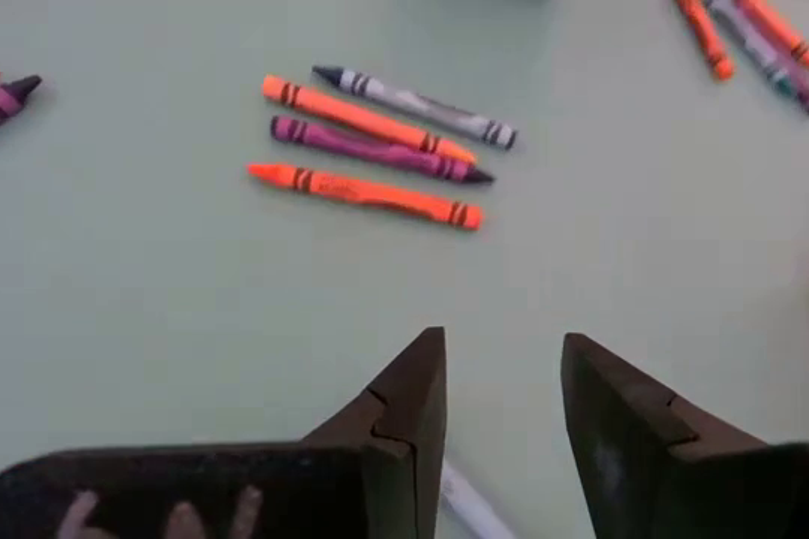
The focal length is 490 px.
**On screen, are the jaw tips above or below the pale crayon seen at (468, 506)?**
above

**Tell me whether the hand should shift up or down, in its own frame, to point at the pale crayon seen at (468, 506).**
down

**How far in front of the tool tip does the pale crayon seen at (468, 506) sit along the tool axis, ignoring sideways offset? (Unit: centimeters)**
1.7cm

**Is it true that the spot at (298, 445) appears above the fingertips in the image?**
no

